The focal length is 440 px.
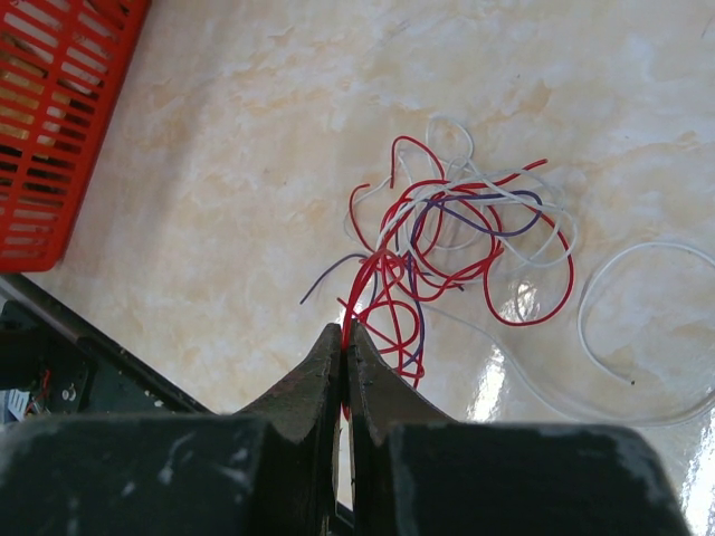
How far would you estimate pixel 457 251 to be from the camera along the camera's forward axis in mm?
264

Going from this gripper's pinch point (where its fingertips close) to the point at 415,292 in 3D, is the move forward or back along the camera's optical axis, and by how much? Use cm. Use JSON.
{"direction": "forward", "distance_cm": 12.6}

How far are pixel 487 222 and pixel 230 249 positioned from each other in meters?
0.208

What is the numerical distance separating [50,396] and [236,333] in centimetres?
25.6

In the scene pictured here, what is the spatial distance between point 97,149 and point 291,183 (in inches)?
10.61

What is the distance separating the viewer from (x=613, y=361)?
0.218 meters

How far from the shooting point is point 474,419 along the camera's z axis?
0.819 ft

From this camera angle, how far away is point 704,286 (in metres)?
0.203

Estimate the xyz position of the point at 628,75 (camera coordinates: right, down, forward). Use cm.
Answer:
(14.3, -10.4, 22.8)

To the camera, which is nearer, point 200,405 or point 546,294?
point 546,294

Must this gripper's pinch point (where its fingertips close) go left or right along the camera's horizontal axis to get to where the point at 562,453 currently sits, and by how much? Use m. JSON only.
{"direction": "right", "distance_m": 0.019}

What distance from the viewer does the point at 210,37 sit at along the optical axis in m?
0.400

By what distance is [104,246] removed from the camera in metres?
0.449

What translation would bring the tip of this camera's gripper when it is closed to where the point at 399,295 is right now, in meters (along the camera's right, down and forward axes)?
(0.031, -0.005, 0.131)

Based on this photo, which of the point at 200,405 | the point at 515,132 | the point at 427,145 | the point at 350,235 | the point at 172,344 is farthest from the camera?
the point at 172,344

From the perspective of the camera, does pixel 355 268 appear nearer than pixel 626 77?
No

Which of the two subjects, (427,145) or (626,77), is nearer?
(626,77)

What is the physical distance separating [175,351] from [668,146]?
0.377 metres

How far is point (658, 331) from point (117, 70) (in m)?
0.516

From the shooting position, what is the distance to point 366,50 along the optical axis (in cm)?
31.2

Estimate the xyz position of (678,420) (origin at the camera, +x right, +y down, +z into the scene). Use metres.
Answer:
(0.151, 0.070, 0.203)

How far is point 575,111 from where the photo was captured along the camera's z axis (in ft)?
0.786

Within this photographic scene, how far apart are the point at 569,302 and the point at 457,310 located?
0.061 meters

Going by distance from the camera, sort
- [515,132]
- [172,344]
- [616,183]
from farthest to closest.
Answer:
[172,344]
[515,132]
[616,183]

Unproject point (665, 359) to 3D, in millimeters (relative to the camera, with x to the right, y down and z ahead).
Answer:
(148, 42, 208)

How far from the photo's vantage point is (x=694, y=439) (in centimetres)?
20.0

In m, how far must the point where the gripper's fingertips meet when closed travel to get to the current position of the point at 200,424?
0.116
